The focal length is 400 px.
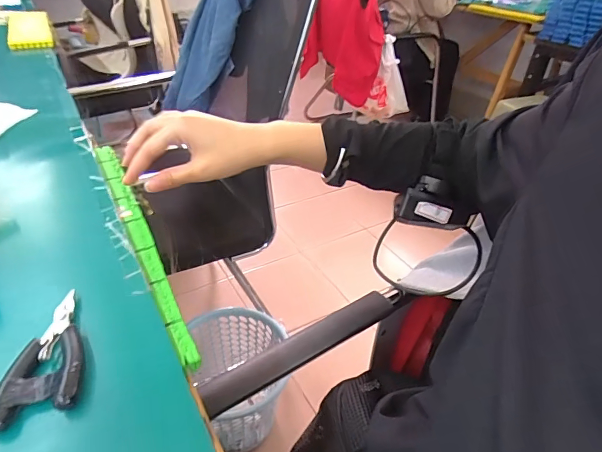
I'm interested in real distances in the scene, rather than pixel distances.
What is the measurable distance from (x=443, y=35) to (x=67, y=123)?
2240mm

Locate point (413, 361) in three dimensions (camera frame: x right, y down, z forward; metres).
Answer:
(0.170, 0.205, 0.610)

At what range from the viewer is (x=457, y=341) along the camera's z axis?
0.286 metres

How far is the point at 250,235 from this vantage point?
36.39 inches

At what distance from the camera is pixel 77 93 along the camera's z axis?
1.027 metres

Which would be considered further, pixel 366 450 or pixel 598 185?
pixel 366 450

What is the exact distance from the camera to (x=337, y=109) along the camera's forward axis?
2811mm

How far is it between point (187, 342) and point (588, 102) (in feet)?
0.980

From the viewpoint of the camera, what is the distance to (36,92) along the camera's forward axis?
0.661m

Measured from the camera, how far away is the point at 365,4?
6.126 ft

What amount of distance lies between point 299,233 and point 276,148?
4.068 feet

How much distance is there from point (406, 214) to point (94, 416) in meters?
0.301

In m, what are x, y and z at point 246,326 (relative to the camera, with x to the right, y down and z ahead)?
(-0.134, 0.249, 0.998)

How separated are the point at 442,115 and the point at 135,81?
6.987 feet

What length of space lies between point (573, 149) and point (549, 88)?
216.1 centimetres

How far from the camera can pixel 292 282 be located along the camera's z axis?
1614mm

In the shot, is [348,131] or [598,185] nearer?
[598,185]

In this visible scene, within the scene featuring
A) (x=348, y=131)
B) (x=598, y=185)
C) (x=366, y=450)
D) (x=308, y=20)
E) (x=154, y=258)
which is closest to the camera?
(x=598, y=185)

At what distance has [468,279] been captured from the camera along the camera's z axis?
0.431 metres

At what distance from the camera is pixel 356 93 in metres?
2.051

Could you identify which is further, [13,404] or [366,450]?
[366,450]

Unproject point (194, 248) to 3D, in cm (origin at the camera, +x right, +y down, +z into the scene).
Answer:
(-22.8, 4.9, 86.2)

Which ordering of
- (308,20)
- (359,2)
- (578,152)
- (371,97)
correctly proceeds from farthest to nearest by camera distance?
1. (371,97)
2. (359,2)
3. (308,20)
4. (578,152)
